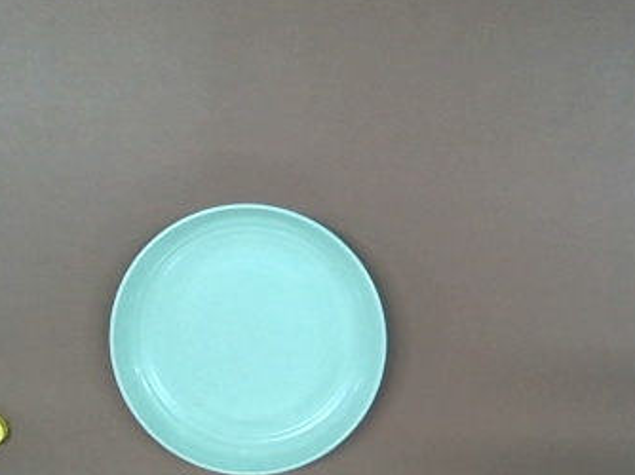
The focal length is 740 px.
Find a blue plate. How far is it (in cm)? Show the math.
Location: (246, 322)
Edges: (111, 339), (384, 339)
Size in the image = 384 - 111 = 273 px
Actual size ~ 19.7 cm
Depth = focal length * actual size / size in the image = 740 * 19.7 / 273 = 53.4 cm
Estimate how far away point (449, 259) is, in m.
0.54
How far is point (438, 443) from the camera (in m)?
0.56
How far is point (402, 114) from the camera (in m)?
0.53
